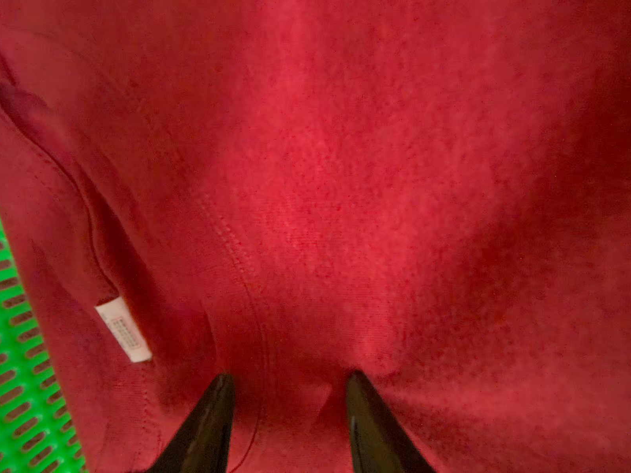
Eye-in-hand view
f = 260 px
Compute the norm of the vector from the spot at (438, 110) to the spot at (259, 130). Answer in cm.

5.0

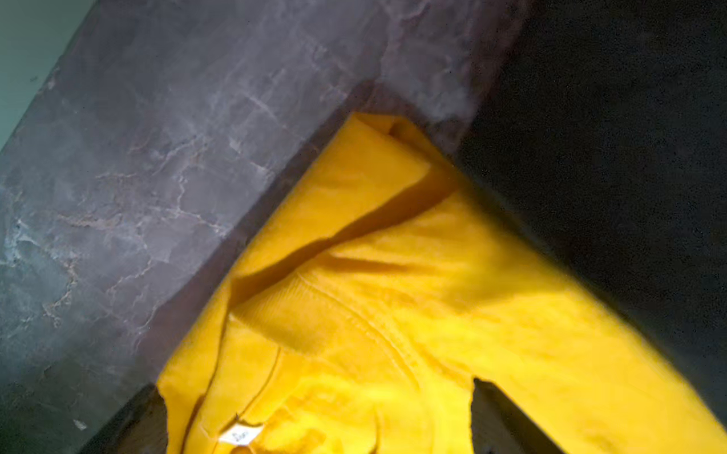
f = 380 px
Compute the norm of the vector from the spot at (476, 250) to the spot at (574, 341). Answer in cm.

3.7

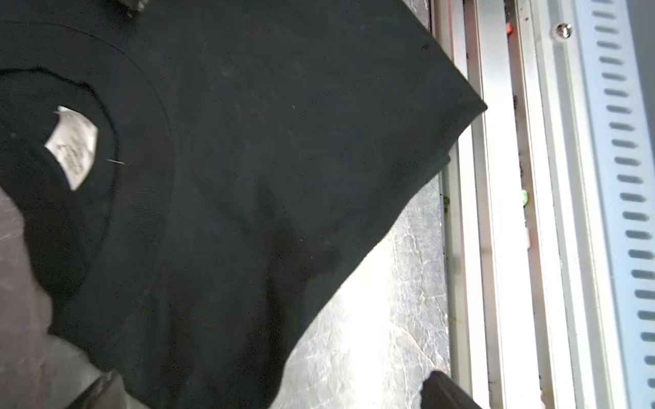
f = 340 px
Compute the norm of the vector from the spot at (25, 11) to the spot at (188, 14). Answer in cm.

9.3

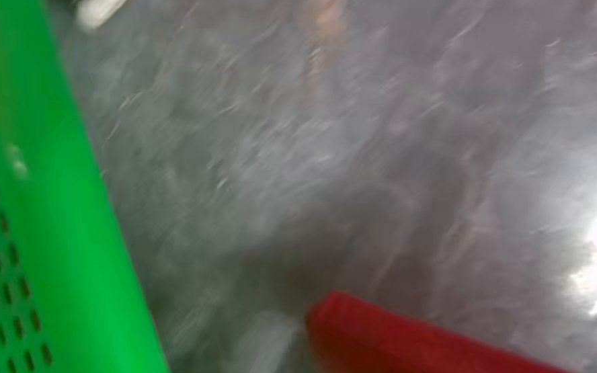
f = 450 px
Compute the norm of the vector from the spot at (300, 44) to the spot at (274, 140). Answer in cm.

3.5

